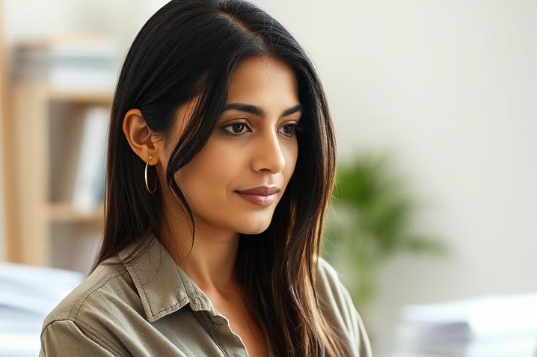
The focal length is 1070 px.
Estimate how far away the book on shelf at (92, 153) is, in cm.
385.0
